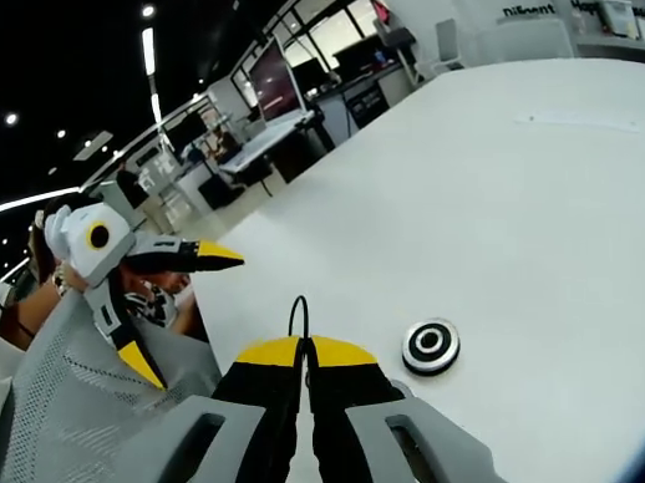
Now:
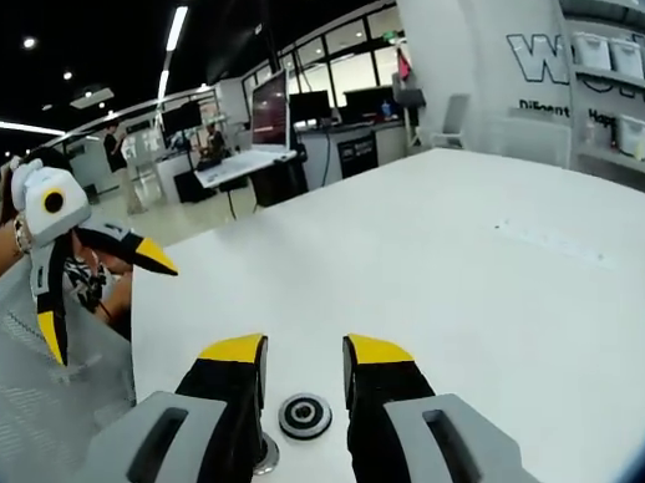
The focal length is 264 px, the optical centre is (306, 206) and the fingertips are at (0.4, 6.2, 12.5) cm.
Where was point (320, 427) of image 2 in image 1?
[449, 356]
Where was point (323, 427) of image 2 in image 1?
[451, 356]
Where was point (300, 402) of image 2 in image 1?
[425, 330]
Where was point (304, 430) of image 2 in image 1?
[432, 362]
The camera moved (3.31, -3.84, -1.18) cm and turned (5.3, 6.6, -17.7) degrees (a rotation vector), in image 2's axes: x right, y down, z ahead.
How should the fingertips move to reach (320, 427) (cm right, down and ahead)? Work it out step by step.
Same point in image 1: (449, 356)
Lens distortion: too large to triangulate
Estimated depth ≈ 14.9 cm
Right of the camera ≈ 1.1 cm
Down from the camera ≈ 16.9 cm
Offset = (right, down, depth) - fingertips = (1.1, 16.9, 14.9) - (0.4, 6.2, 12.5) = (0.7, 10.7, 2.4) cm
Between the fingers? no
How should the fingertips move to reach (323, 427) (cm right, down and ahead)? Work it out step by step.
Same point in image 1: (451, 356)
Lens distortion: too large to triangulate
Estimated depth ≈ 14.9 cm
Right of the camera ≈ 1.3 cm
Down from the camera ≈ 17.0 cm
Offset = (right, down, depth) - fingertips = (1.3, 17.0, 14.9) - (0.4, 6.2, 12.5) = (0.9, 10.8, 2.4) cm
Between the fingers? no
